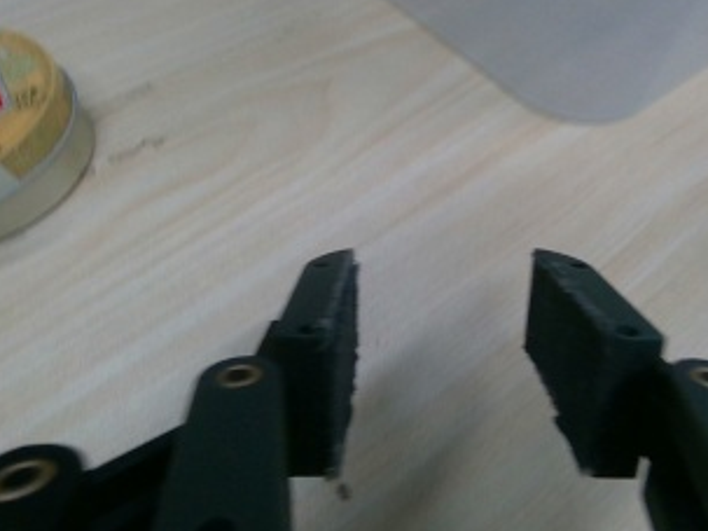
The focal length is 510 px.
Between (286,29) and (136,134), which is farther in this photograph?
(286,29)

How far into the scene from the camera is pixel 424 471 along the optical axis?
0.371 ft

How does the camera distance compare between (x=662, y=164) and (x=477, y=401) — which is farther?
(x=662, y=164)

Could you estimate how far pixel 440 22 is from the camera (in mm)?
191

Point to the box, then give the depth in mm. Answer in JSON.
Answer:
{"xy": [606, 38], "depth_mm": 179}

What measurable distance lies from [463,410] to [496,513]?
0.075 feet

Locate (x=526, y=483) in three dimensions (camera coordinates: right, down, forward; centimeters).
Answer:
(3.8, 4.8, 11.0)

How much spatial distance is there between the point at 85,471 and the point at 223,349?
7.2 cm

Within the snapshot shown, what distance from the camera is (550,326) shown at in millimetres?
88

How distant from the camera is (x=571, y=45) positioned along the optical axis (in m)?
0.179

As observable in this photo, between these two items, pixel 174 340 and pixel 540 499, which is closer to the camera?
pixel 540 499

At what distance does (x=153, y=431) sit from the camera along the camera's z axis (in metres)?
0.122

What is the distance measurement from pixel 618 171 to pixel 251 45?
13.7 cm

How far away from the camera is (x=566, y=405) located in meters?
0.081

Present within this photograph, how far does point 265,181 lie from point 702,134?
141 millimetres

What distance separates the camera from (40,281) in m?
0.146

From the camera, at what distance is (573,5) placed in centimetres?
19.0

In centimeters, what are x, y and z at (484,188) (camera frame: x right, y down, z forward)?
(4.0, -2.3, 15.0)
